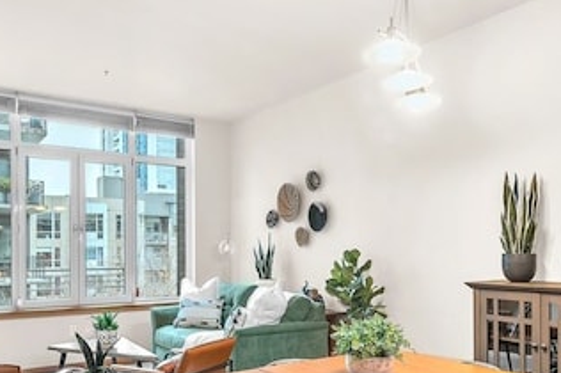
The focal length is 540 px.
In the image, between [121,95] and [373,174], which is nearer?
[373,174]

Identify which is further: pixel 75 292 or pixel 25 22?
pixel 75 292

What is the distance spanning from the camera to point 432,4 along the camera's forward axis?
388cm

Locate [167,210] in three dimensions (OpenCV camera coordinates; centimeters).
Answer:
(-142, 33, 682)

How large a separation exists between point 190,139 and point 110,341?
3.39 m

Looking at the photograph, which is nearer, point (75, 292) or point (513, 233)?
point (513, 233)

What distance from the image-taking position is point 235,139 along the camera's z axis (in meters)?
7.17

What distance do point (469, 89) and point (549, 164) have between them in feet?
2.94

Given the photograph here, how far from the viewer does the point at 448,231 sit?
418 centimetres

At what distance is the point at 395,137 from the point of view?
4.81 m

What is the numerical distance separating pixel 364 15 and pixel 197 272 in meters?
3.93

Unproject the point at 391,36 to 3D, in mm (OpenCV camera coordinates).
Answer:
(506, -665, 2564)

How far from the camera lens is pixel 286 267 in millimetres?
5991

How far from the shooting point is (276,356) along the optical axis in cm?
459

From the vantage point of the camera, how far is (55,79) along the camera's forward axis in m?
5.46

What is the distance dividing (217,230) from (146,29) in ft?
10.5

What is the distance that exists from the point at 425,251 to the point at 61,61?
3555 millimetres

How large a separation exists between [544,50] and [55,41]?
3.64 m

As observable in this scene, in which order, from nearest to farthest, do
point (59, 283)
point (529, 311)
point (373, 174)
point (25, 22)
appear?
point (529, 311) < point (25, 22) < point (373, 174) < point (59, 283)

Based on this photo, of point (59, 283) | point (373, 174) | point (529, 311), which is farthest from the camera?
point (59, 283)

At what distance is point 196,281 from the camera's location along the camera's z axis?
22.1 ft

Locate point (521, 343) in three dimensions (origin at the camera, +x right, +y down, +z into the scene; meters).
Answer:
(1.46, 0.95, 3.13)

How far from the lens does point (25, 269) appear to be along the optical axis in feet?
18.9
